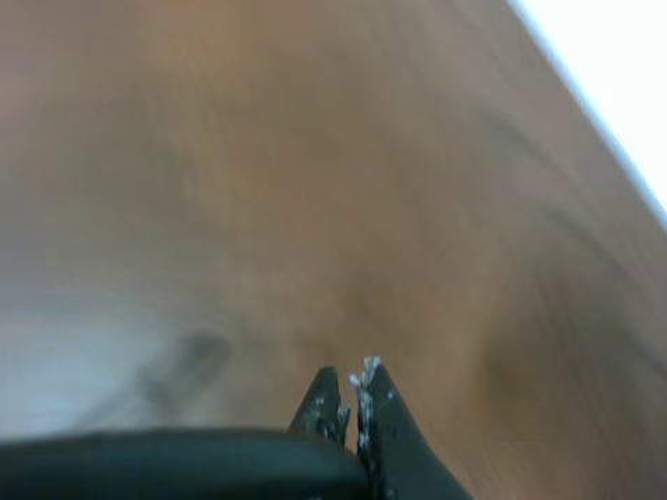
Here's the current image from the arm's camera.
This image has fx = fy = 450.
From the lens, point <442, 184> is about fourteen inches away.
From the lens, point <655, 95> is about fourteen inches away.
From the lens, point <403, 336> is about thirteen inches away.
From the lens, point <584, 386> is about thirteen inches away.
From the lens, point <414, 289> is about thirteen inches away.
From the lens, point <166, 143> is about fourteen inches away.
